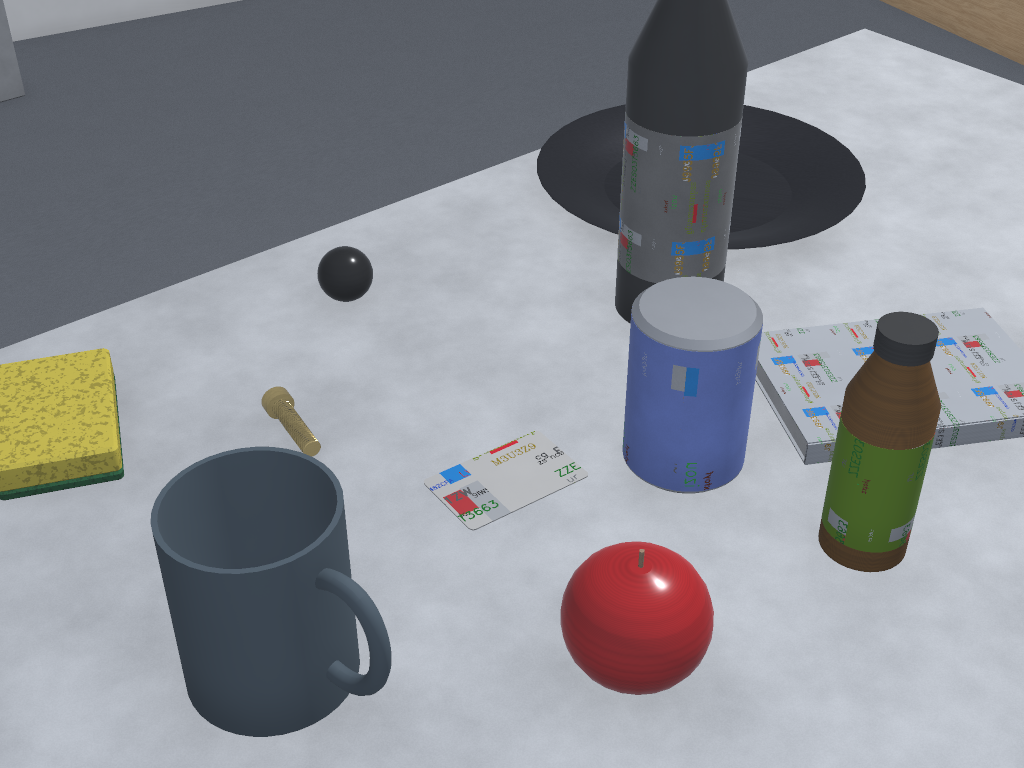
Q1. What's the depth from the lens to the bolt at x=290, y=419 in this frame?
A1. 810 mm.

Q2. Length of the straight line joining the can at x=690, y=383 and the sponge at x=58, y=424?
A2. 379 mm.

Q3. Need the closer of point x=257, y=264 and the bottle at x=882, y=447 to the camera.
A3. The bottle at x=882, y=447.

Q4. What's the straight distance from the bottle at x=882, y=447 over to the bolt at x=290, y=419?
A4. 356 mm.

